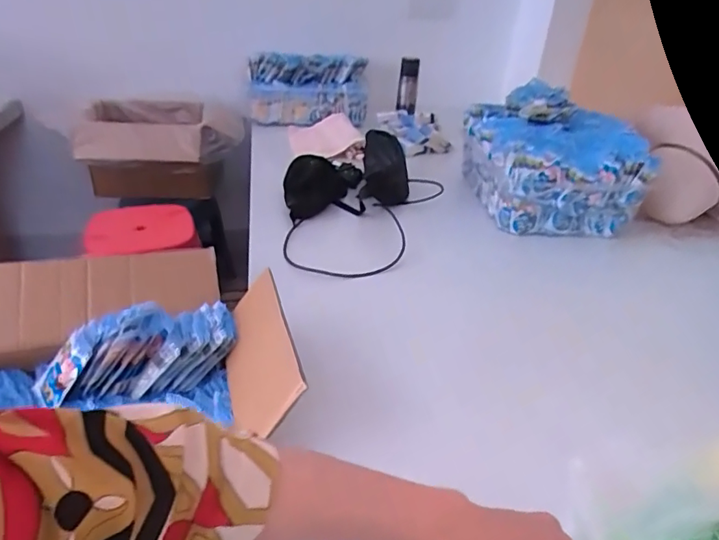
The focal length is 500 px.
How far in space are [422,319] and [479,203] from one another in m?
0.454

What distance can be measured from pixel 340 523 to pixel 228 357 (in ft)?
1.241

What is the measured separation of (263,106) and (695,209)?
4.039ft

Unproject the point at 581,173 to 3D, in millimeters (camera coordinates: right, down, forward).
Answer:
(449, -195, 1014)

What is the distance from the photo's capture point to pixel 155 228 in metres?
1.376

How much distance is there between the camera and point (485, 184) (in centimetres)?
120.4

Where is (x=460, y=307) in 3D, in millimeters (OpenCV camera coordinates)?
(200, 75, 992)

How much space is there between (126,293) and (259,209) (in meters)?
0.449

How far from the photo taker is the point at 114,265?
71.9 centimetres

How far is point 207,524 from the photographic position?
29.8 centimetres

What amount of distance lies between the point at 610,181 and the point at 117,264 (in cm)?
93.8

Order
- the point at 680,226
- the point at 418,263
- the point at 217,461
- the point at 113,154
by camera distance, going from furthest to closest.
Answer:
the point at 113,154
the point at 680,226
the point at 418,263
the point at 217,461

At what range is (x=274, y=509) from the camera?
0.345 m

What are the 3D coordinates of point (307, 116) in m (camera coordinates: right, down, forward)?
(-0.170, -0.500, 1.631)

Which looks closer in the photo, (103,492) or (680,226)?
(103,492)

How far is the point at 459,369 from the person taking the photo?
2.961 ft

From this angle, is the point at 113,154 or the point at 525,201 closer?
the point at 525,201

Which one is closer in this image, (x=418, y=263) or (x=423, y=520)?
(x=423, y=520)

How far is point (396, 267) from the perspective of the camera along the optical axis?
3.093 feet

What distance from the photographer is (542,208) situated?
1.061 metres

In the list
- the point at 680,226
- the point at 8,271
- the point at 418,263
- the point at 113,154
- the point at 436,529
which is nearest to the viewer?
the point at 436,529

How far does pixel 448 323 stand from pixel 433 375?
11.5cm

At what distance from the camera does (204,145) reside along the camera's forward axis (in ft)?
5.055
